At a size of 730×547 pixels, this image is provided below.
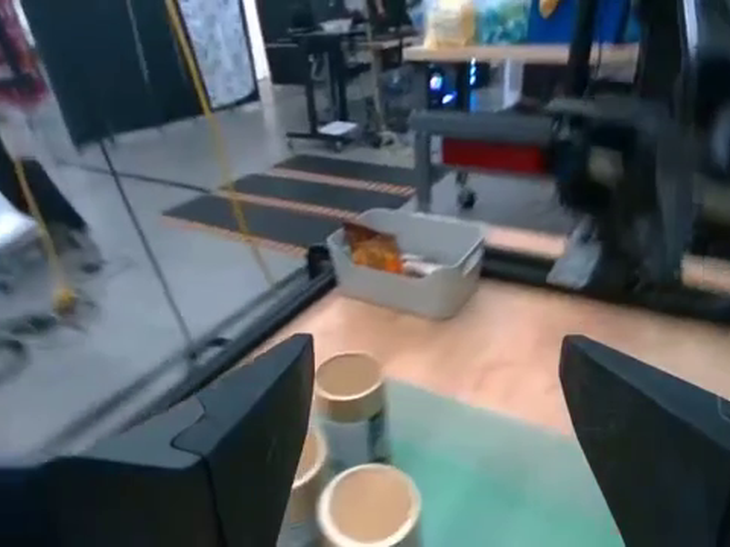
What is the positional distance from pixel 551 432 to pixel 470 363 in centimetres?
13.3

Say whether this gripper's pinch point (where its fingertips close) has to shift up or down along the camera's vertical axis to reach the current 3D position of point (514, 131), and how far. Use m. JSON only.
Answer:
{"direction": "up", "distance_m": 0.677}

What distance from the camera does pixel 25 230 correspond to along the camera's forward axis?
2697mm

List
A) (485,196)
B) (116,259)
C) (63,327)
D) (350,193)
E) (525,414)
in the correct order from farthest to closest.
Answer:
(350,193)
(485,196)
(116,259)
(63,327)
(525,414)

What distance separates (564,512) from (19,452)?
177.5cm

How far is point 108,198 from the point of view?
365.2 centimetres

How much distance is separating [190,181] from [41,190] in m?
1.22

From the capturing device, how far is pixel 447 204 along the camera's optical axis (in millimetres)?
3054

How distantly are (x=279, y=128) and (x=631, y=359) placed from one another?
17.446 ft

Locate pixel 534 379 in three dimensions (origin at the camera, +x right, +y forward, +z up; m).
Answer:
(0.185, 0.525, -0.115)

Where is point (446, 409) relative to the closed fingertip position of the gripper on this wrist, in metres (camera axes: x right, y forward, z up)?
(0.066, 0.378, -0.116)

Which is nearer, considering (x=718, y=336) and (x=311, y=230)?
(x=718, y=336)

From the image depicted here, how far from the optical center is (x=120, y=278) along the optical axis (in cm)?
257.2

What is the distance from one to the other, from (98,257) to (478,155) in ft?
6.99

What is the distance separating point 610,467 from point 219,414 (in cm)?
6.7

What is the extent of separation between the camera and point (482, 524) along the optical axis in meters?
0.38

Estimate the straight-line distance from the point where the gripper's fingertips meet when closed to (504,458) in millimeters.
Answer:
371

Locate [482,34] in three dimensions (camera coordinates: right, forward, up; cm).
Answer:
(51.4, 211.8, 104.2)

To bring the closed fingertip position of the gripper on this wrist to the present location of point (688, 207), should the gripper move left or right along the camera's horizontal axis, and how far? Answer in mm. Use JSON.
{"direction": "right", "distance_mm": 127}

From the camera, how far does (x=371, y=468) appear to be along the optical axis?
306mm

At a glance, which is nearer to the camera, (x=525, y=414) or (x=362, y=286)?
(x=525, y=414)

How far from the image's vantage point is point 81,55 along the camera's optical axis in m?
4.20

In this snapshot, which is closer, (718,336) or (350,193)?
(718,336)

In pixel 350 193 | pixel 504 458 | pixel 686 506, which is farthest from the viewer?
pixel 350 193

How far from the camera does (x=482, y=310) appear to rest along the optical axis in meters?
0.65

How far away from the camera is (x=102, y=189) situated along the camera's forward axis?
3.82 meters

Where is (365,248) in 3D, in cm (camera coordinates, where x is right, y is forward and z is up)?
(0.2, 64.2, 3.2)
